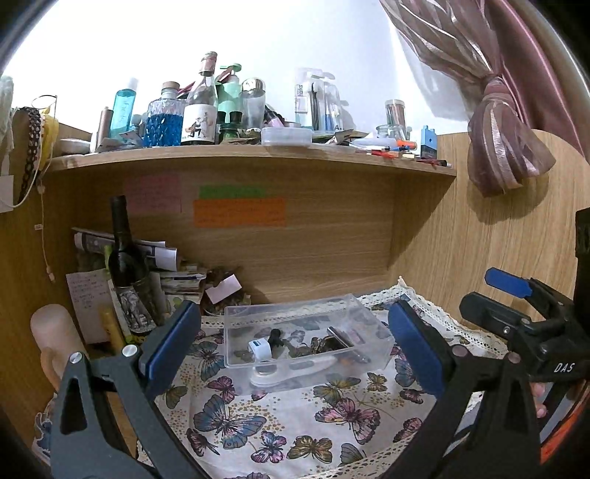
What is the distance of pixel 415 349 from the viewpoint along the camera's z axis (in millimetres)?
78

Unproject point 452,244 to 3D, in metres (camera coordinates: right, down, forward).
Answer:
(0.346, 0.014, 0.415)

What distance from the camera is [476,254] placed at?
1.155 feet

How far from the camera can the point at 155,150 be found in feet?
0.75

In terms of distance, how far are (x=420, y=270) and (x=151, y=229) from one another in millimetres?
655

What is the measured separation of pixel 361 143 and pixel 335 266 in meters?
0.33

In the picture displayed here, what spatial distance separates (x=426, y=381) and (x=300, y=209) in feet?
1.60

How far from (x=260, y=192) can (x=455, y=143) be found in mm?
455

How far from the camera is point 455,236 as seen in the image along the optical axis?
15.95 inches

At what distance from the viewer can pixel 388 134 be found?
438 mm

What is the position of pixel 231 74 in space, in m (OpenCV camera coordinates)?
(-0.130, -0.335, 0.361)

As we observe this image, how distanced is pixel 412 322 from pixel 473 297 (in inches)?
2.75

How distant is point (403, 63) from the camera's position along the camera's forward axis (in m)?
0.50

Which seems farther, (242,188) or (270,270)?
(270,270)

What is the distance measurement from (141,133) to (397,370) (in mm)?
613

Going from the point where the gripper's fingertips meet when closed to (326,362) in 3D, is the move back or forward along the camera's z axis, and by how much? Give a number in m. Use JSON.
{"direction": "forward", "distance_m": 0.158}

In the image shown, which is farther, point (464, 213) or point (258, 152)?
point (464, 213)

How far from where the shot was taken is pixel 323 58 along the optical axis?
0.47m

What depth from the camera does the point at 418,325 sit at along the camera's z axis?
8.3 centimetres

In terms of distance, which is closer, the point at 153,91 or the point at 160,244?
the point at 160,244

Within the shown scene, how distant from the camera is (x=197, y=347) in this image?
1.173 ft

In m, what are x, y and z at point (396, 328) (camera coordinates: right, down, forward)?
(0.050, 0.045, 0.099)

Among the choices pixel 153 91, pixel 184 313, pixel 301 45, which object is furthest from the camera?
pixel 301 45

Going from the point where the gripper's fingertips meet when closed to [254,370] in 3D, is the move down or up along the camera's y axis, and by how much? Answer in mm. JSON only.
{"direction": "down", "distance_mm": 142}

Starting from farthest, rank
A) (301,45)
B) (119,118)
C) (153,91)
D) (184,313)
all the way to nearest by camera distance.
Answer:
(301,45) > (153,91) > (119,118) > (184,313)

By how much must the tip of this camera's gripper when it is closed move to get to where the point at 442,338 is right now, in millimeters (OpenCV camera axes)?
(59, 5, -60)

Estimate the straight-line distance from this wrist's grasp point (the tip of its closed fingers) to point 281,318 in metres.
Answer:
0.38
